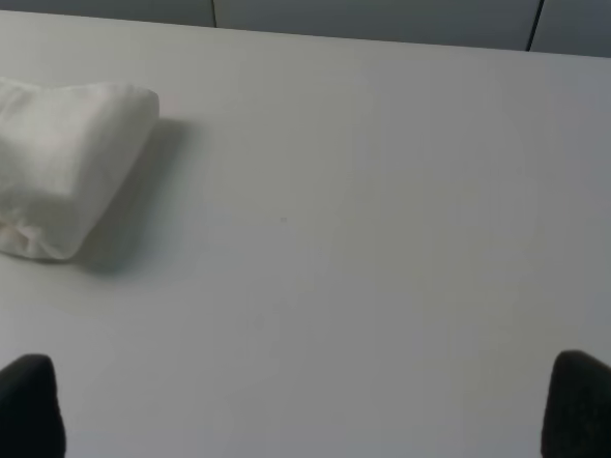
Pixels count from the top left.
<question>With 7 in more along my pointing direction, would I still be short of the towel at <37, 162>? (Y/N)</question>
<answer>Y.</answer>
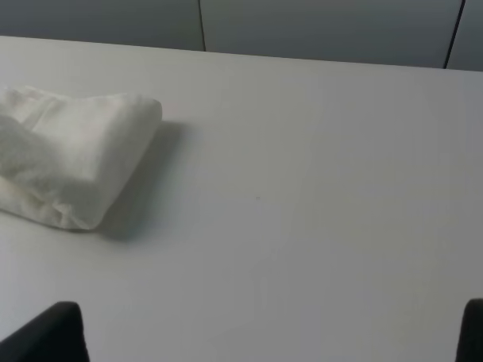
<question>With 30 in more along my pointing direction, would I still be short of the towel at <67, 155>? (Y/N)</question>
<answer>N.</answer>
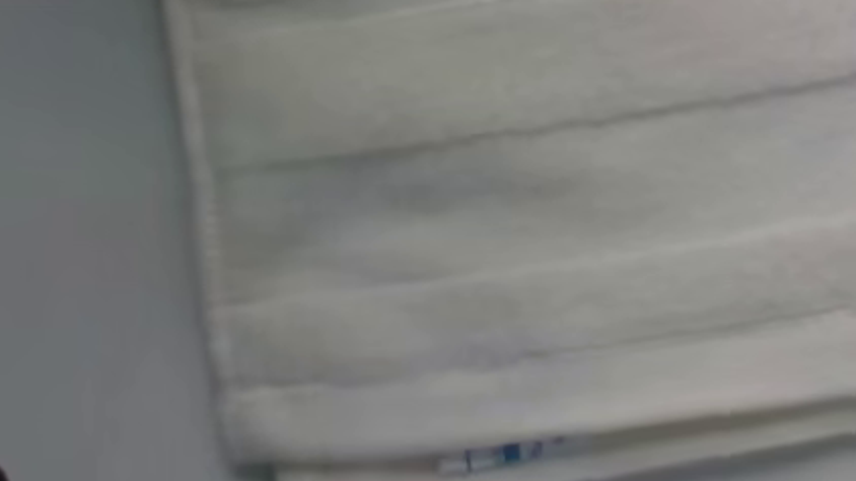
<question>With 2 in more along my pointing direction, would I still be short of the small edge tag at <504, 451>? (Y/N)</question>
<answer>Y.</answer>
